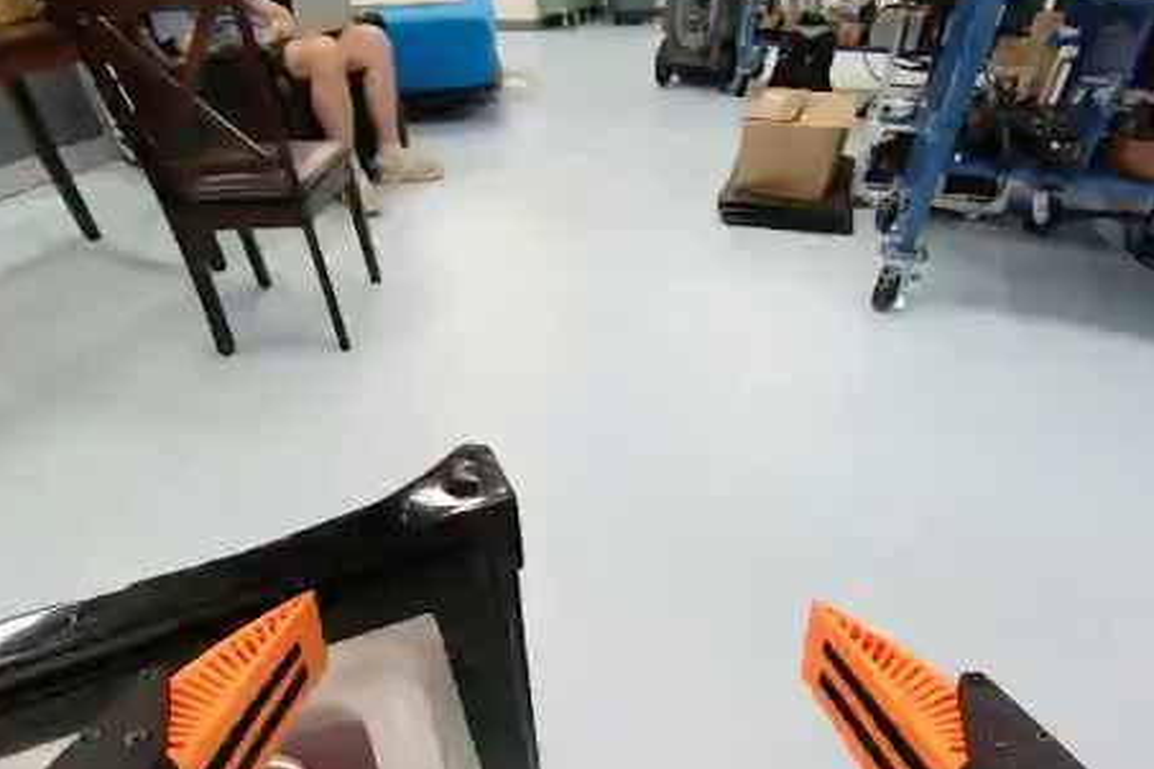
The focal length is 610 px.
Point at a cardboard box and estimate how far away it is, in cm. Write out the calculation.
Position in the image: (792, 136)
Opposite edges: (741, 132), (842, 150)
Apparent size = √((842 - 741)² + (150 - 132)²) = 103 px
Real size ≈ 38.6 cm
Depth = focal length · real size / apparent size = 610 · 38.6 / 103 = 228.6 cm
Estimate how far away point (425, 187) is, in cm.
277.0
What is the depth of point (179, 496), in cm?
134.1
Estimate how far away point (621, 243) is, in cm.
227.2
